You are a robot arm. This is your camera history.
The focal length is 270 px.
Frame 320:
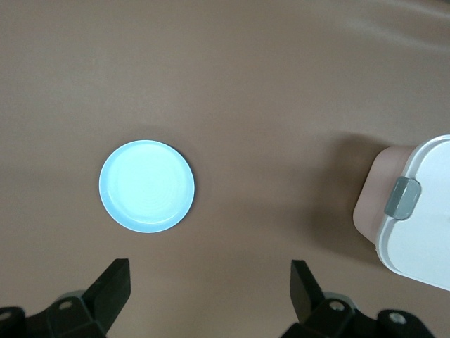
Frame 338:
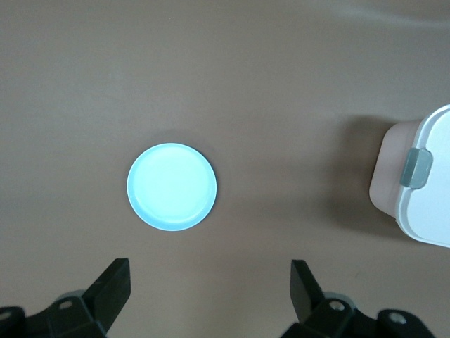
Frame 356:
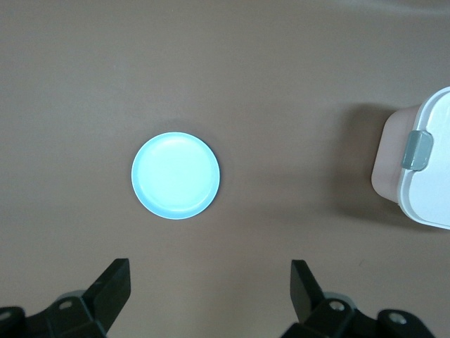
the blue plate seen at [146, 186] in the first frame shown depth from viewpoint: 54.9 cm
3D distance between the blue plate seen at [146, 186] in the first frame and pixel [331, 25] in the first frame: 48.2 cm
